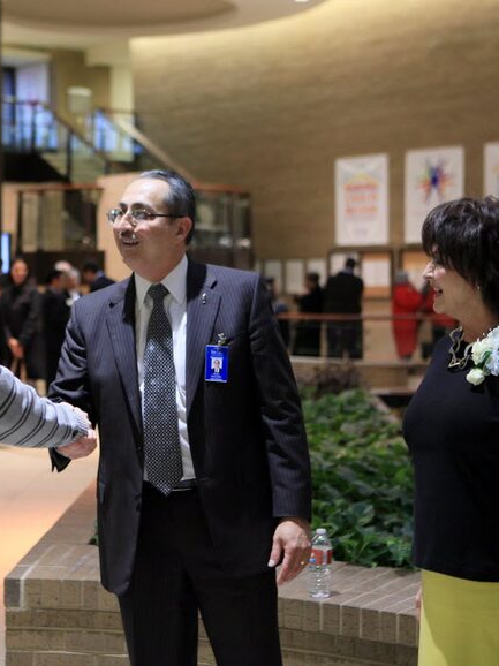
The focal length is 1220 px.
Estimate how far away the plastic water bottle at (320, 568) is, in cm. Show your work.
Edge pixels: (321, 527), (319, 600)
Real span ≈ 27.3 cm
Span in pixels = √((321 − 319)² + (600 − 527)²) = 73 px
Distance from the camera = focal length × real span / span in pixels = 1220 × 27.3 / 73 = 456.2 cm
